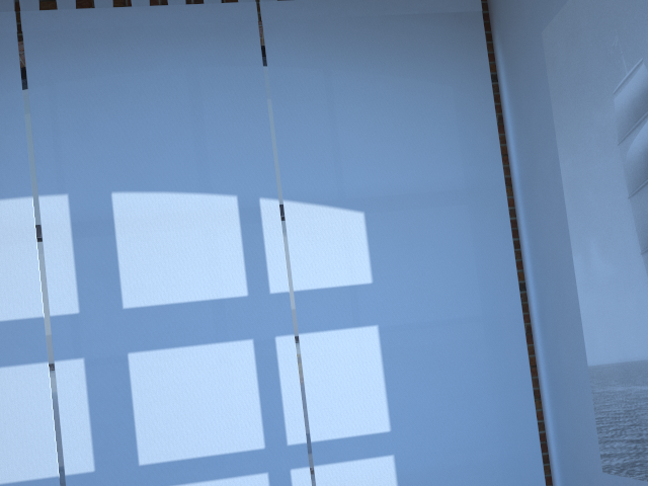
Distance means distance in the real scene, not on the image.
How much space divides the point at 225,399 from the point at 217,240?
0.91m

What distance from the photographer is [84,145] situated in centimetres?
523

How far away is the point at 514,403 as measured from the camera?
521 cm

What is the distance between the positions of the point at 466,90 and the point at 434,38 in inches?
14.5

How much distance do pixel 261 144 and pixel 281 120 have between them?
19 centimetres

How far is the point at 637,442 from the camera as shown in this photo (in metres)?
4.04

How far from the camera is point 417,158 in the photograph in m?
5.41

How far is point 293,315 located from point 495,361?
1.33m

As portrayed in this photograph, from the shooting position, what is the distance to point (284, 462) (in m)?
5.02

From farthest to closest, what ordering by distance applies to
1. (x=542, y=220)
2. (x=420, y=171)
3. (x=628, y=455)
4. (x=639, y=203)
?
(x=420, y=171)
(x=542, y=220)
(x=628, y=455)
(x=639, y=203)

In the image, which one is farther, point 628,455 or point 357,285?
point 357,285

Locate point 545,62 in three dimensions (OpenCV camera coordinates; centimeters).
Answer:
(119, -97, 482)

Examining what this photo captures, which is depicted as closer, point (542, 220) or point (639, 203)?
point (639, 203)

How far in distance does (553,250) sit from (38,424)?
9.73 feet

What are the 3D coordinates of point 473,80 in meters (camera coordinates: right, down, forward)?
(0.92, -0.99, 5.53)

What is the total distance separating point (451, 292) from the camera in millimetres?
5290

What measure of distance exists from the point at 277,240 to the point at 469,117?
4.57 ft

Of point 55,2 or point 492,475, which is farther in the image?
point 55,2

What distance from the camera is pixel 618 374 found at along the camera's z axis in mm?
4192

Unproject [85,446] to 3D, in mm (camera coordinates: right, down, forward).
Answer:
(-1295, 1107, 4937)

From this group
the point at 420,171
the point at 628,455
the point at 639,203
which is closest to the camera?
the point at 639,203

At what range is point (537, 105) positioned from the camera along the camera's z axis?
4.99m

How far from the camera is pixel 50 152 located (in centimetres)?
520
